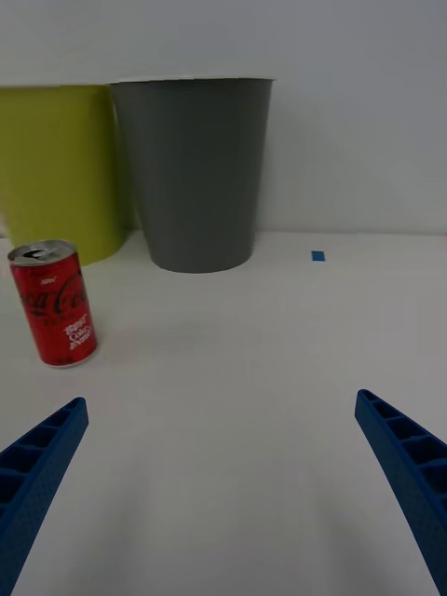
Taking depth into account, what's the distance between the gray bin at pixel (195, 172) and the can at pixel (53, 304)? Answer in a sentence.
Answer:
My estimate is 22.4 cm.
depth of the gray bin at pixel (195, 172)
Tell me briefly.
Answer:
About 42.0 cm.
Length of the straight line joining the surface at (64, 310) and the surface at (279, 47)? Tell me briefly.
Answer:
approx 46.5 cm
